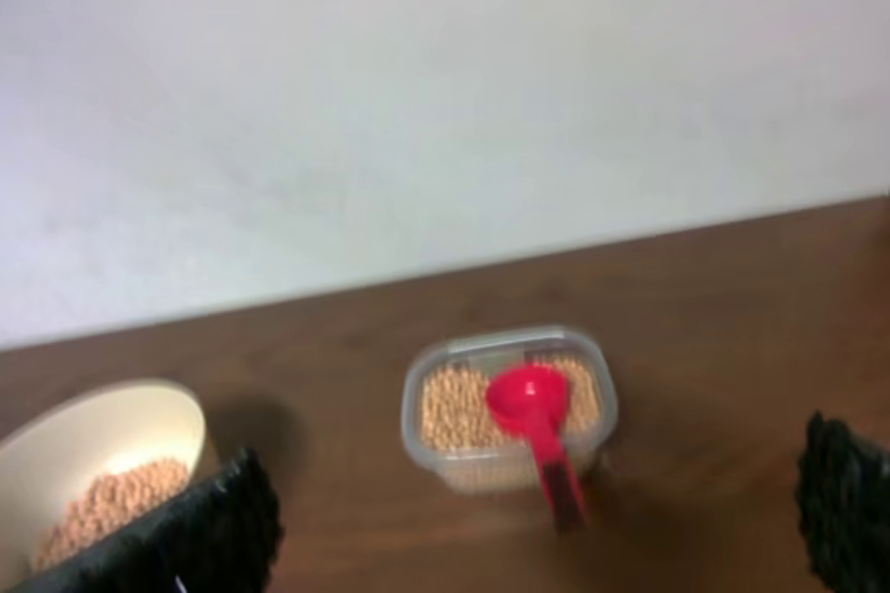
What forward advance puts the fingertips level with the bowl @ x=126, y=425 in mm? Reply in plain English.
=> Approximately 260 mm.
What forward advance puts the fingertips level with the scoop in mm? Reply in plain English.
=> Approximately 278 mm.
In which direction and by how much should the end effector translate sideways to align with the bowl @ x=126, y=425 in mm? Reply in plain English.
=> Should be 309 mm left.
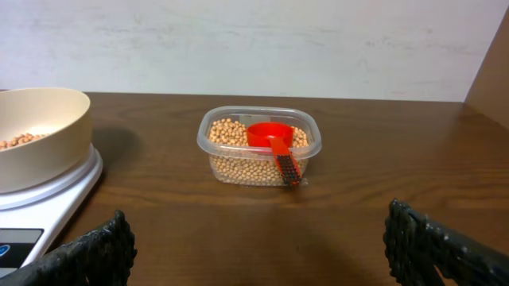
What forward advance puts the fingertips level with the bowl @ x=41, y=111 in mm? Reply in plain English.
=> Approximately 268 mm.
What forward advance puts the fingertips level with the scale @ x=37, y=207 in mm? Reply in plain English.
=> Approximately 150 mm.
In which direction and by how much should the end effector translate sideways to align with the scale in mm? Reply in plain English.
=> Should be 234 mm left.
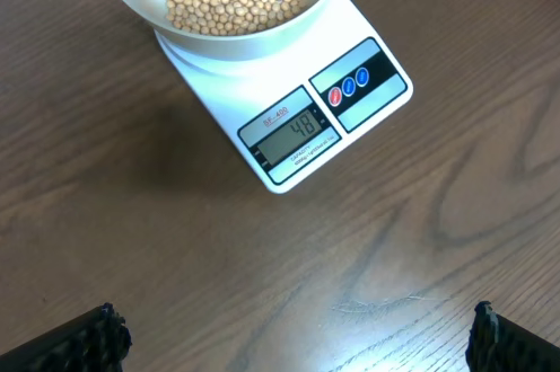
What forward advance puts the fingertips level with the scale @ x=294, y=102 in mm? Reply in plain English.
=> Approximately 233 mm.
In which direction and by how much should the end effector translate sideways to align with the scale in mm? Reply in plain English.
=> Should be 6 mm left.
